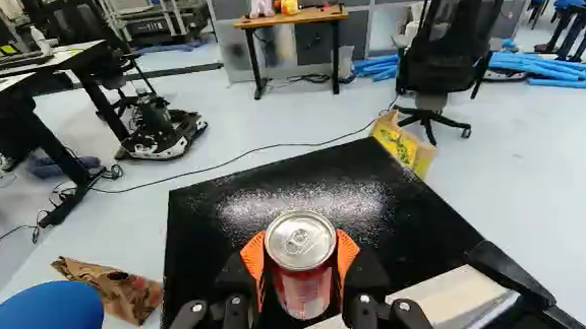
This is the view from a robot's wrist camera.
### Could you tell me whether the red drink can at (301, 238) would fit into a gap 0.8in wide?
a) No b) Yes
a) No

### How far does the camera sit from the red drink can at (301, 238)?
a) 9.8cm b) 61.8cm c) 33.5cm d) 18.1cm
d) 18.1cm

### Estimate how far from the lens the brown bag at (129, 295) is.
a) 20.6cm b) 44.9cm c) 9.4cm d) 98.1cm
d) 98.1cm

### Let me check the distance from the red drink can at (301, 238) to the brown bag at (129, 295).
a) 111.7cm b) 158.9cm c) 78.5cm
a) 111.7cm

